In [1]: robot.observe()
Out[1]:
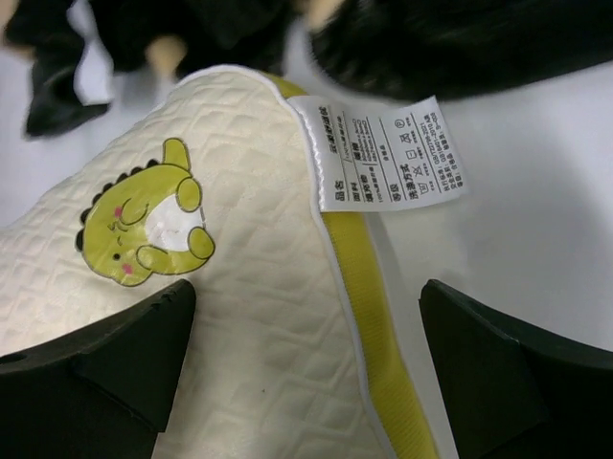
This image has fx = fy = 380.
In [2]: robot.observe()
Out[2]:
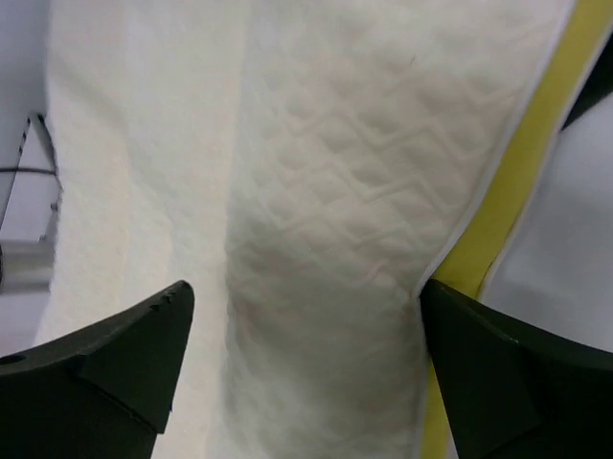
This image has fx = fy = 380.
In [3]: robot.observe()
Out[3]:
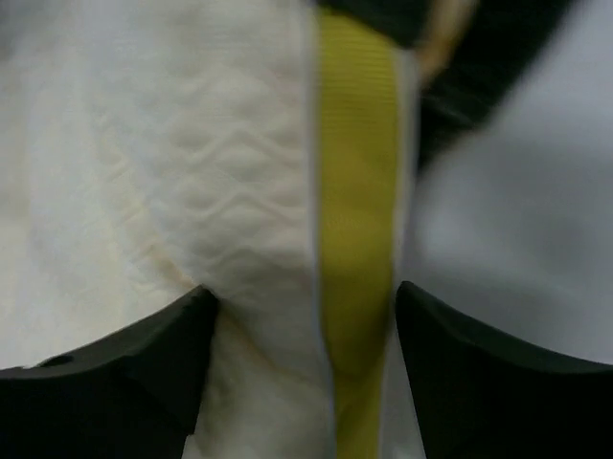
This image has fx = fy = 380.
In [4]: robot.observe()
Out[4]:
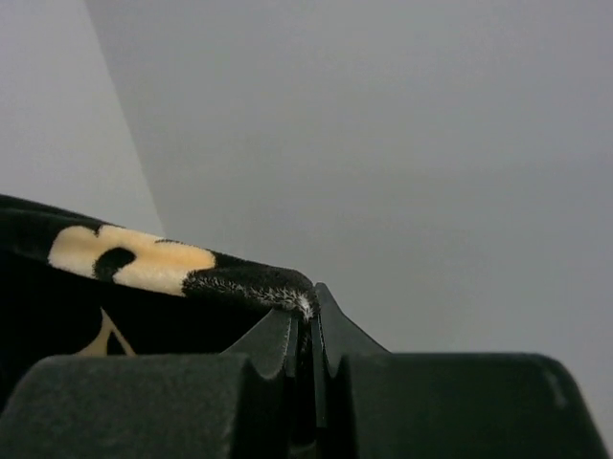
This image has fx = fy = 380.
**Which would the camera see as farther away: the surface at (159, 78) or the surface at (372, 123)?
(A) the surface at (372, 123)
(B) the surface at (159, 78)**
B

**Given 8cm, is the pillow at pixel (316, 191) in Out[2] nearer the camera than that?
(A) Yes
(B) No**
B

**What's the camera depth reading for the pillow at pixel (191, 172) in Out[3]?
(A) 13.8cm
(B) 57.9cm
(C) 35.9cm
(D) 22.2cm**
A

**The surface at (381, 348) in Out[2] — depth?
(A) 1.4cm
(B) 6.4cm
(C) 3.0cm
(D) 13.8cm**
D

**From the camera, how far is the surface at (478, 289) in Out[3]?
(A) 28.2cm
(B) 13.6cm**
B

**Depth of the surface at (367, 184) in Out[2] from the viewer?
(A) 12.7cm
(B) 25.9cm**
A

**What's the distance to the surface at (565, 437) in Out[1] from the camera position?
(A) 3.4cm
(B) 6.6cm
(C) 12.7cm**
B

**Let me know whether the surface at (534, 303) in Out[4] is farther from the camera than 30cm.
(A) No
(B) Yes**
B

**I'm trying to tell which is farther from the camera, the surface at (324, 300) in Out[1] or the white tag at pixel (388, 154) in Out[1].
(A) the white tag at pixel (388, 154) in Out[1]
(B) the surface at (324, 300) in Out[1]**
A

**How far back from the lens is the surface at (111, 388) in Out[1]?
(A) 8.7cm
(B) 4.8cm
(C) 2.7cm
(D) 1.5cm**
A

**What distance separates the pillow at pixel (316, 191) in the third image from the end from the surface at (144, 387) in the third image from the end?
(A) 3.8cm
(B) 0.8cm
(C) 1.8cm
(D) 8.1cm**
D

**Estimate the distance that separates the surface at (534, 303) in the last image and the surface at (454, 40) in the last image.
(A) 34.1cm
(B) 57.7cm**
A

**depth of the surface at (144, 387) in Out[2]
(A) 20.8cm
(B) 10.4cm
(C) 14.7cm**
B

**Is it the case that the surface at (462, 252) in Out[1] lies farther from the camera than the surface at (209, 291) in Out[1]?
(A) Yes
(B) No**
A

